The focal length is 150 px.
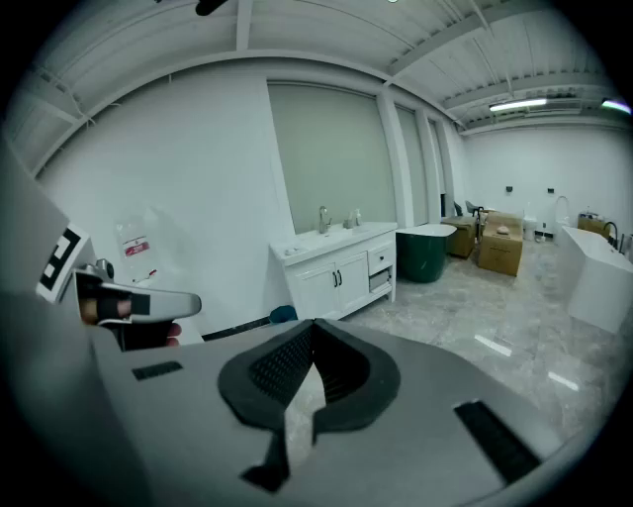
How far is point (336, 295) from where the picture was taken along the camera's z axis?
1.089m

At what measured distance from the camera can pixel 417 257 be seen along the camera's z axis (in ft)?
4.686

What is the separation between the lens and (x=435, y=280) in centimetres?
152.7

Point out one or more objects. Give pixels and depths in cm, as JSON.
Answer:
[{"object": "dark green tub", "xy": [425, 253], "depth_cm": 134.9}]

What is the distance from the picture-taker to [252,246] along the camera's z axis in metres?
1.244

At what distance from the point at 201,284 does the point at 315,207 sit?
134.2cm

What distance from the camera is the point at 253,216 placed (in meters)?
1.206

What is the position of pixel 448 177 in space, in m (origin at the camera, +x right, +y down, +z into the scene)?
(2.885, -1.570, 2.452)

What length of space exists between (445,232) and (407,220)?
598mm

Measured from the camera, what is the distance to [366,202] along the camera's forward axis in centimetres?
182.6

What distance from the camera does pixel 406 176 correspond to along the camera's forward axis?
1.876 m

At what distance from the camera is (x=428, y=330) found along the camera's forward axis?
97.3 cm

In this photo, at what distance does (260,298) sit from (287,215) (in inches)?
32.65

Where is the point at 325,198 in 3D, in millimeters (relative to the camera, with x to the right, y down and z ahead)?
(97, -560, 1595)

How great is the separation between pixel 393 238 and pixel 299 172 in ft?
3.669

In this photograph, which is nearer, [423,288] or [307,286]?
[307,286]

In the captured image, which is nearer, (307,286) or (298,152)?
(307,286)

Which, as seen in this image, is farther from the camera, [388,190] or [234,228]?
[388,190]
